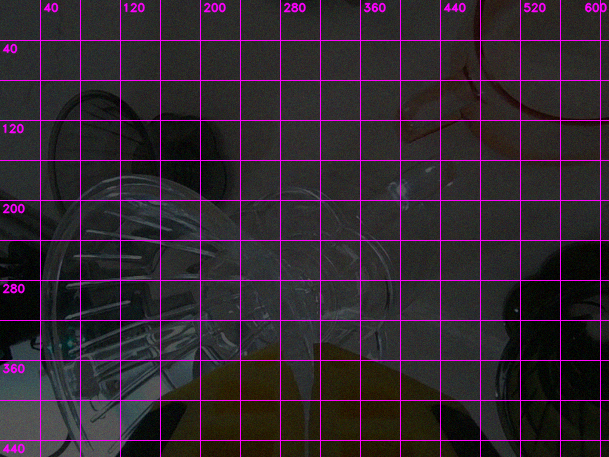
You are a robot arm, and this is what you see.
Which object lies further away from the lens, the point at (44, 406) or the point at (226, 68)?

the point at (44, 406)

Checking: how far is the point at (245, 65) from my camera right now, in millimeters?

around 271 mm

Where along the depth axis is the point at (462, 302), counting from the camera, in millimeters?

around 231 mm

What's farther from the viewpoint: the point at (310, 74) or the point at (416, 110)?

the point at (310, 74)

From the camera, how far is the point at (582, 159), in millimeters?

around 192 mm

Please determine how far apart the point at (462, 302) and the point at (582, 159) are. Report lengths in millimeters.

around 101 mm

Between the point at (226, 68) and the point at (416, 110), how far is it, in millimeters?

around 174 mm

